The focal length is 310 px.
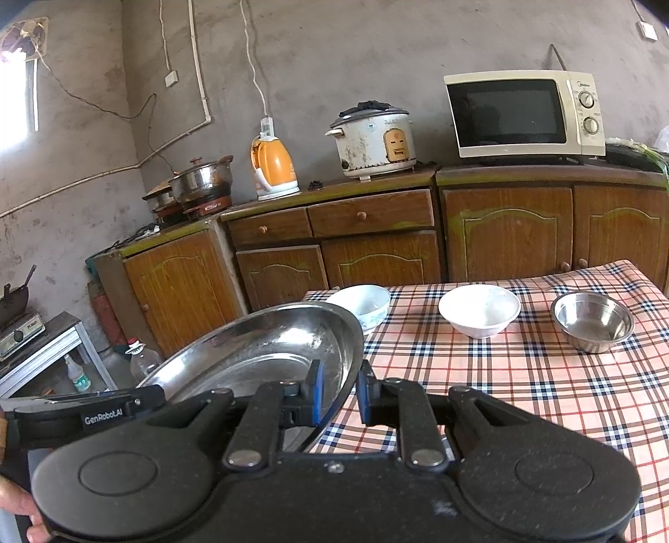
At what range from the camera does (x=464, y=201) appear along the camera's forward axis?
0.76 meters

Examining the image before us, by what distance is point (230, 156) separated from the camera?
1200 mm

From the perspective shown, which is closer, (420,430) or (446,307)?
(420,430)

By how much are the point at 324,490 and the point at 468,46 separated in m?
1.44

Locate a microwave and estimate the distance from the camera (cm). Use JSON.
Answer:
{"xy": [522, 114], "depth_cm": 64.2}

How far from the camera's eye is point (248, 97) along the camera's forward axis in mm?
1345

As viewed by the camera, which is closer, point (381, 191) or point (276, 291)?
point (381, 191)

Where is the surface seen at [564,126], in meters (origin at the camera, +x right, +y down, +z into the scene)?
(0.634, -0.462, 0.597)

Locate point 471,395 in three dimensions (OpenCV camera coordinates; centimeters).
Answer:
(4.0, 3.0, 8.2)

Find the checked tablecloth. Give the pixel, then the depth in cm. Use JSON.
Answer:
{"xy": [522, 384], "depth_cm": 39.2}

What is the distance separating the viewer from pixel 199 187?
119.6 cm

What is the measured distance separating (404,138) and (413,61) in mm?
467

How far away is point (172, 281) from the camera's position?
1.11 metres

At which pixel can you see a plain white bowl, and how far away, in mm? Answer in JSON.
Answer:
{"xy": [481, 308], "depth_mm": 566}

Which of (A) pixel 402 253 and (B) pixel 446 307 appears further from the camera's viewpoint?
(A) pixel 402 253

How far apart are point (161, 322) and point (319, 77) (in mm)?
1291

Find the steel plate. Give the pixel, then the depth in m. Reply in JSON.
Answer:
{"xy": [266, 351], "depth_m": 0.224}

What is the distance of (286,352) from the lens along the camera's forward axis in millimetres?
216

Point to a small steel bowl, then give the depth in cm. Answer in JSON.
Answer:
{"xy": [592, 318], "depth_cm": 43.8}

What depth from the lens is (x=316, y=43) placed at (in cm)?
110.1

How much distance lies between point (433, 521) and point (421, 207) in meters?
0.84

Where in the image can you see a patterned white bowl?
(361, 306)

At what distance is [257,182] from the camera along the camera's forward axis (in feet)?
3.56
